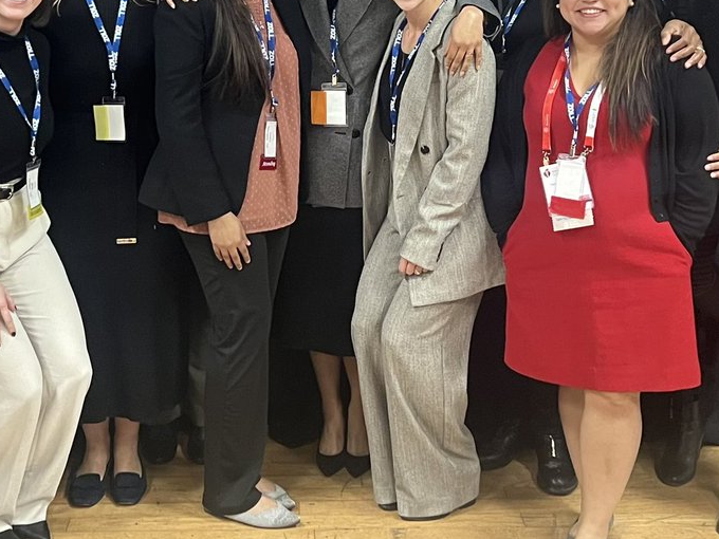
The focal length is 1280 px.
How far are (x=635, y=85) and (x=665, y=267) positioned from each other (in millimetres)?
380

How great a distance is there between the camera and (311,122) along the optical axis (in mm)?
2989

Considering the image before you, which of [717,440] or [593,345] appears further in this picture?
[717,440]

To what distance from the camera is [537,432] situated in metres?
3.34

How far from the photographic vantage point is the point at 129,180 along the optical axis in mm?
2935

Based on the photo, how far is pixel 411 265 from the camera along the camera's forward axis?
290cm

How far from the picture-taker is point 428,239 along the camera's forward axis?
9.41ft

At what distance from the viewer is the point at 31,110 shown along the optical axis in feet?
8.86

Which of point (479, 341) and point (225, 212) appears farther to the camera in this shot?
point (479, 341)

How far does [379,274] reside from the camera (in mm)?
3009

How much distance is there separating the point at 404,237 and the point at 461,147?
0.26 meters

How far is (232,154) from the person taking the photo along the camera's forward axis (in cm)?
283

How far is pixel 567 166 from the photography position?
2.64 m

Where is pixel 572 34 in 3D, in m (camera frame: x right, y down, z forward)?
(0.45, -0.50, 2.72)

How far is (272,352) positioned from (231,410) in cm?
51

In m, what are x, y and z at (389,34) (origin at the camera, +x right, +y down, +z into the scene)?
(0.07, -0.55, 2.97)

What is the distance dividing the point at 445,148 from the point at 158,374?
904 mm

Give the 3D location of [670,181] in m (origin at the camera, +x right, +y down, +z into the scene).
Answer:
(0.64, -0.18, 2.67)

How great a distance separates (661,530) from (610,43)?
1156mm

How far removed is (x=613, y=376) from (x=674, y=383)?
12 cm

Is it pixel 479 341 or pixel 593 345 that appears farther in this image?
pixel 479 341
